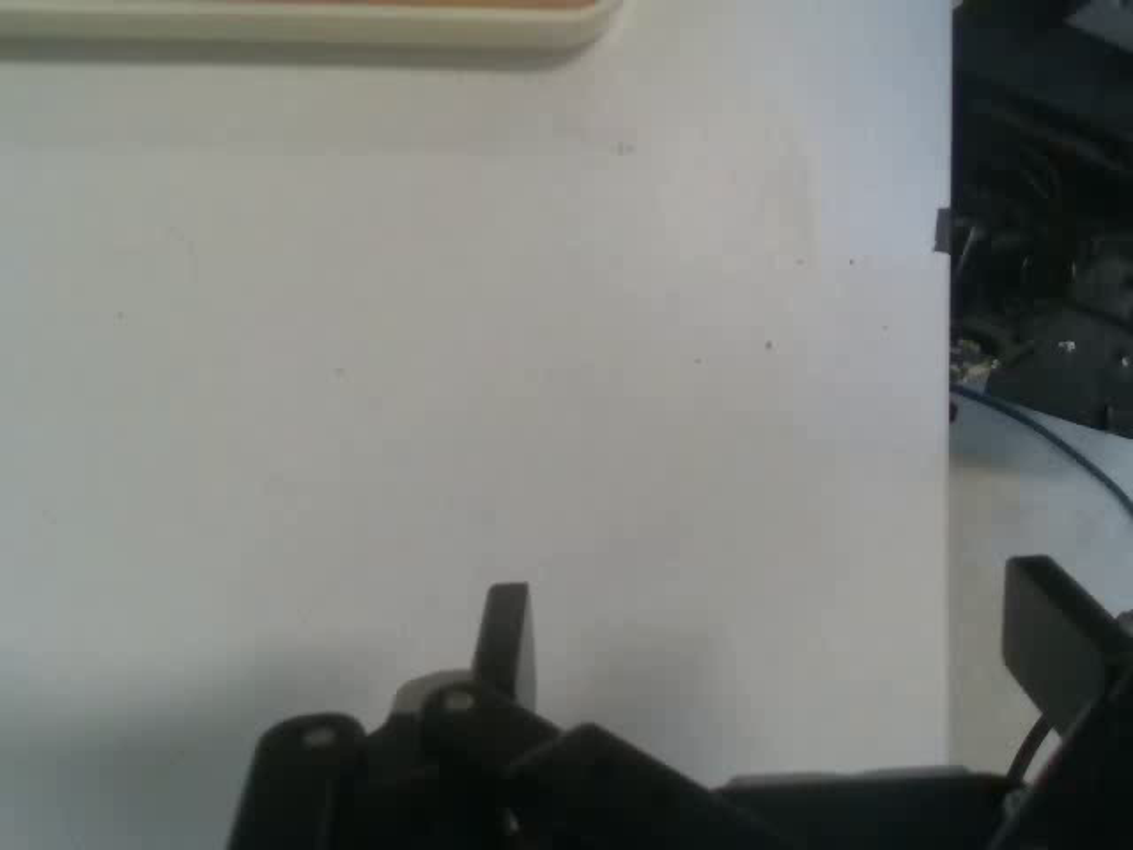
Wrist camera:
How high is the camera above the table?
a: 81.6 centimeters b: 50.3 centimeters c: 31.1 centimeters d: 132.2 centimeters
c
